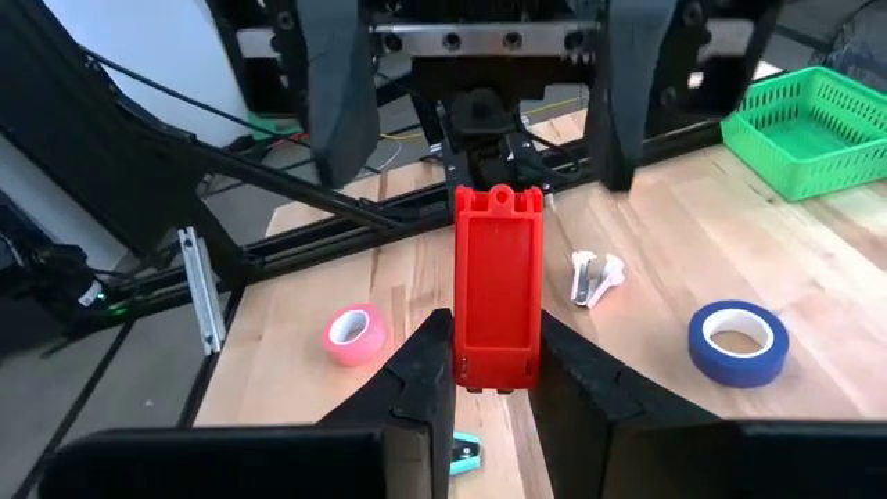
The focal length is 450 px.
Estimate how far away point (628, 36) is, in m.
0.112
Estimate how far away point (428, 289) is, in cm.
49.2
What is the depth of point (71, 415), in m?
1.923
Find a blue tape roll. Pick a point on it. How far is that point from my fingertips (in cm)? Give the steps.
Where the fingertips would meet: at (495, 327), depth ≈ 10.9 cm
Blue tape roll: at (743, 372), depth ≈ 30.8 cm
Forward = object depth − fingertip depth = 30.8 − 10.9 = 19.9 cm
Right of the fingertips ≈ 19.1 cm
Down from the fingertips ≈ 6.6 cm
Straight-line distance = √(forward² + right² + down²) = √(19.9² + 19.1² + 6.6²) = 28.4 cm
